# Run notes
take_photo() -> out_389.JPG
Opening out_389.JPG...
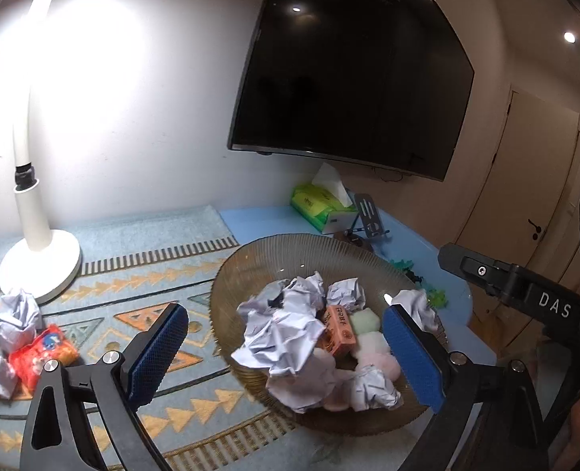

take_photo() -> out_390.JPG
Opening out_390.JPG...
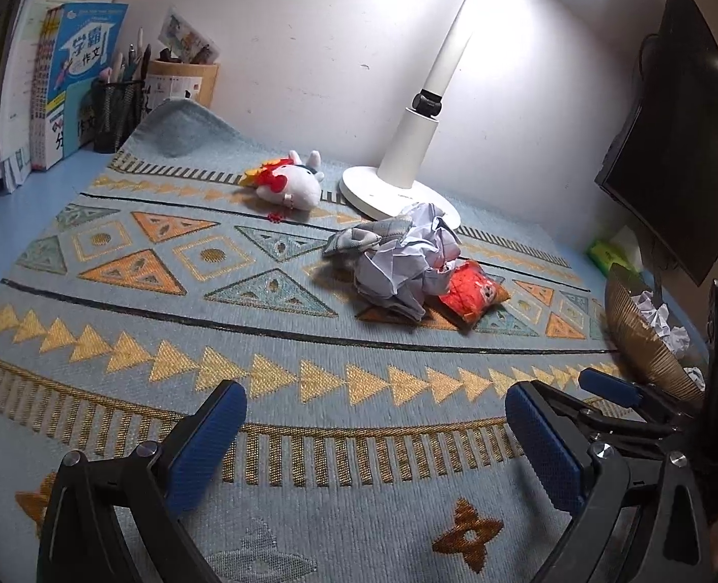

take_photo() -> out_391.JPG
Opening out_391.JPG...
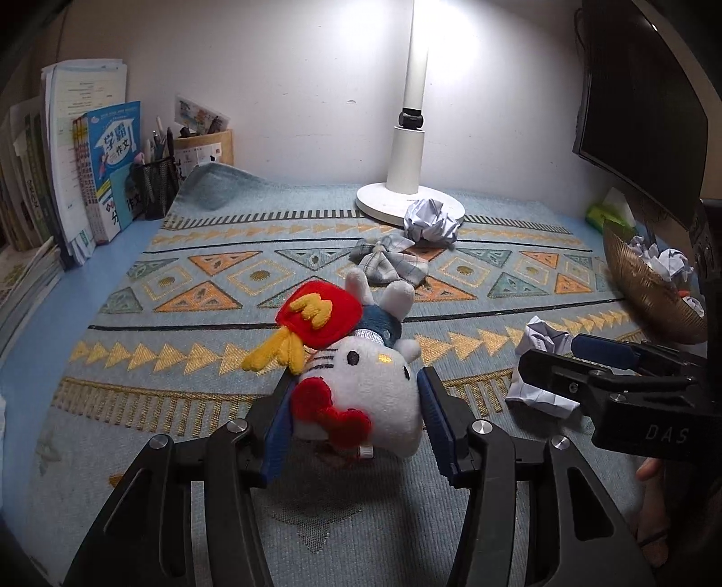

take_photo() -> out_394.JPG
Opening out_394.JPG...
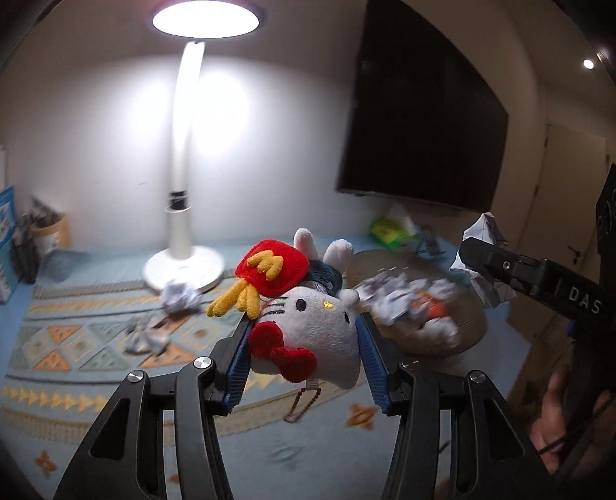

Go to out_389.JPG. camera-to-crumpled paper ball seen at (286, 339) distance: 16.1 centimetres
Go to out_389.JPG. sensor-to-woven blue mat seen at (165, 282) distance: 29.3 centimetres
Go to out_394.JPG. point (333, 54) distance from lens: 39.0 centimetres
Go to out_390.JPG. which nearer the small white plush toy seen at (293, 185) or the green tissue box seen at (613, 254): the small white plush toy
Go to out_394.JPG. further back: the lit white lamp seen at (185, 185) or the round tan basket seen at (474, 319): the lit white lamp
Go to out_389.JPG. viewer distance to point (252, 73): 27.1 centimetres
